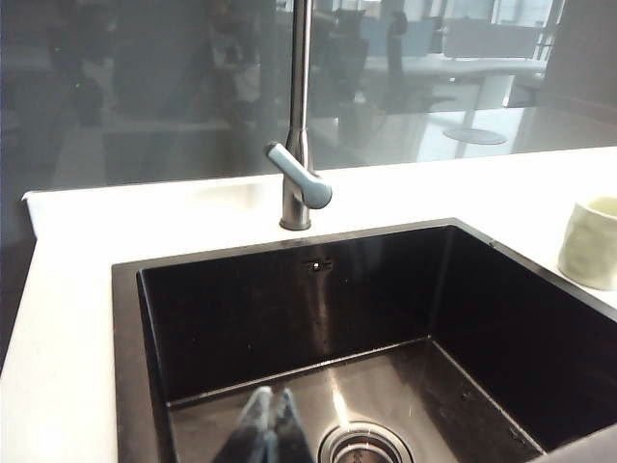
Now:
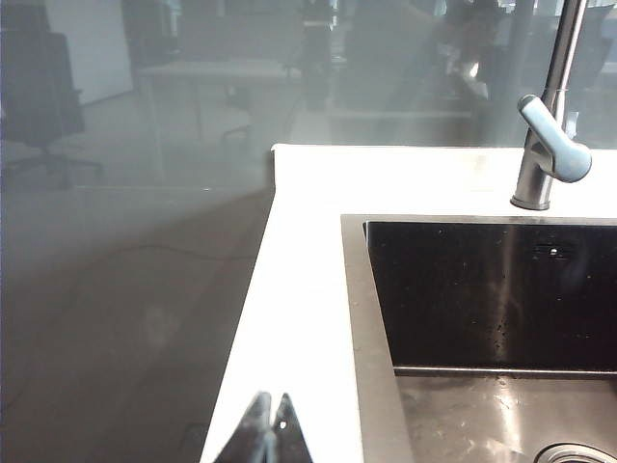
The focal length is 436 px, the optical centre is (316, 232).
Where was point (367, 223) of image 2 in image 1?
[141, 271]
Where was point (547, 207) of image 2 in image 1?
[308, 226]
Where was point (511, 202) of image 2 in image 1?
[280, 224]
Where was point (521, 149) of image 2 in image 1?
[281, 176]
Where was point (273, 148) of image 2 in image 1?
[25, 196]
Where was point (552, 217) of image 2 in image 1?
[312, 237]
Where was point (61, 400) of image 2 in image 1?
out of view
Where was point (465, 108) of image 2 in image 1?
[230, 140]
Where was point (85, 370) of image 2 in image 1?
out of view
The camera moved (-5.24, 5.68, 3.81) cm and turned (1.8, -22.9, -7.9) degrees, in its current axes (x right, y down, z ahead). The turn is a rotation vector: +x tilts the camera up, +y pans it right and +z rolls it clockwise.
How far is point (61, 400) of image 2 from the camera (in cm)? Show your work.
Match in image 1: out of view, so can't triangulate
Depth by eye ≈ 77.3 cm
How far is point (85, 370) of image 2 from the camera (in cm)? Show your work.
Match in image 1: out of view, so can't triangulate
Depth by eye ≈ 75.1 cm
